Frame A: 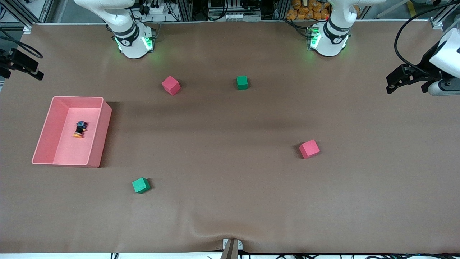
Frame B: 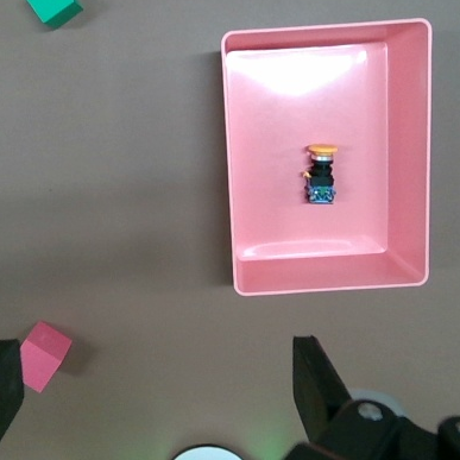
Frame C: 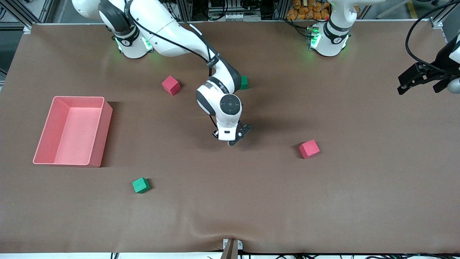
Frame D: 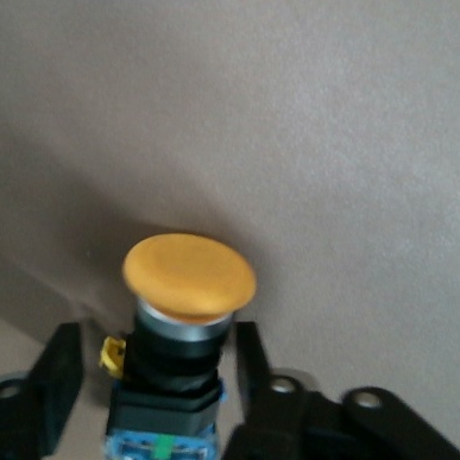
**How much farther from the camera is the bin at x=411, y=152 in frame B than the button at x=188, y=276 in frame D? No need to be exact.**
455 mm

